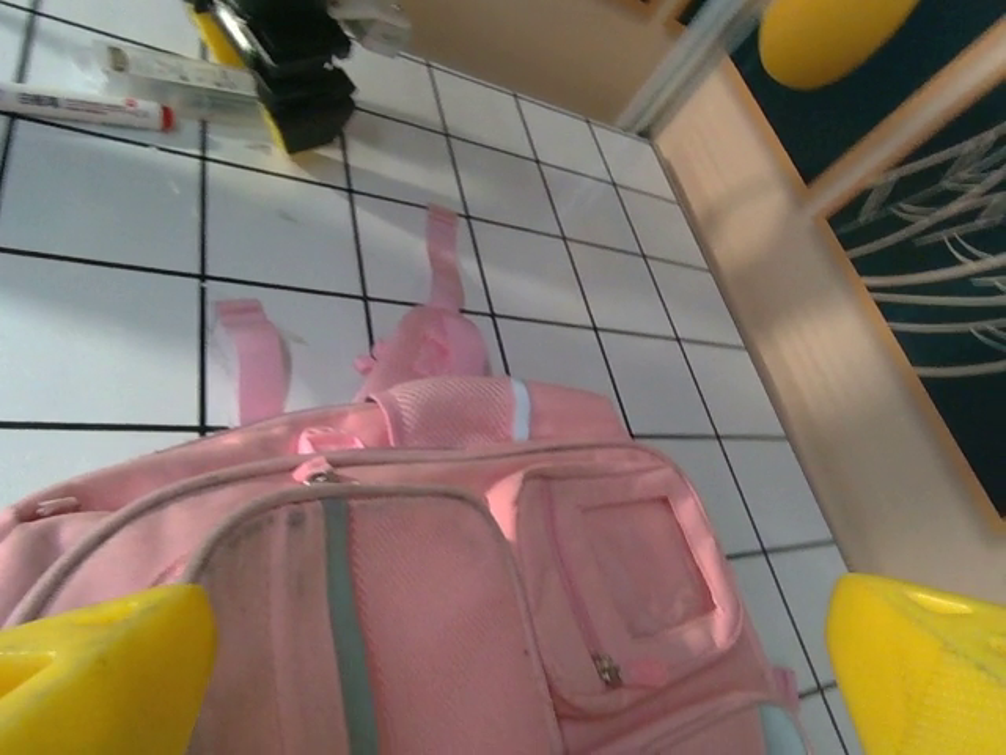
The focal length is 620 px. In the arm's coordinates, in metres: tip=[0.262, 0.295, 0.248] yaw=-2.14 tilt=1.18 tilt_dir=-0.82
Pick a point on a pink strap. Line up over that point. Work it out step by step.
Pink strap: pixel (263, 365)
Where the gripper would land: (282, 733)
Error right in the image ≈ -0.028 m
Error up in the image ≈ 0.194 m
Image right, in the arm's axes = (cos(yaw), sin(yaw)) = (cos(-2.14), sin(-2.14)) = (-0.539, -0.842)
Image up, in the arm's axes = (-sin(yaw), cos(yaw)) = (0.842, -0.539)
Move = error right * image right + error up * image up = -0.028 * (-0.539, -0.842) + 0.194 * (0.842, -0.539) = (0.178, -0.081) m
Target = tip + move = (0.262, 0.295) + (0.178, -0.081) = (0.440, 0.214) m
Length of the move = sqrt(0.178^2 + (-0.081)^2) = 0.196 m
Lined up before the move (within 0.02 m)? 0.196 >= 0.02, so no
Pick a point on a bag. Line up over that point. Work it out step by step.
Bag: pixel (448, 562)
Where the gripper would land: (282, 733)
Error right in the image ≈ 0.049 m
Error up in the image ≈ 0.060 m
Image right, in the arm's axes = (cos(yaw), sin(yaw)) = (cos(-2.14), sin(-2.14)) = (-0.539, -0.842)
Image up, in the arm's axes = (-sin(yaw), cos(yaw)) = (0.842, -0.539)
Move = error right * image right + error up * image up = 0.049 * (-0.539, -0.842) + 0.060 * (0.842, -0.539) = (0.024, -0.074) m
Target = tip + move = (0.262, 0.295) + (0.024, -0.074) = (0.286, 0.221) m
Length of the move = sqrt(0.024^2 + (-0.074)^2) = 0.078 m
Lined up before the move (within 0.02 m)? 0.078 >= 0.02, so no
